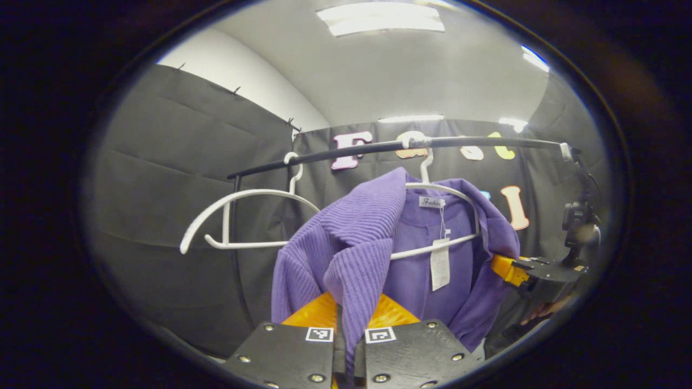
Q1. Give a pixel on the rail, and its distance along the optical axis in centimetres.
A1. (378,147), 31.2 centimetres

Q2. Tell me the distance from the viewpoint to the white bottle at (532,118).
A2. Not found

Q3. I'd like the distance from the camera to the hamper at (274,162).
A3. No hamper visible

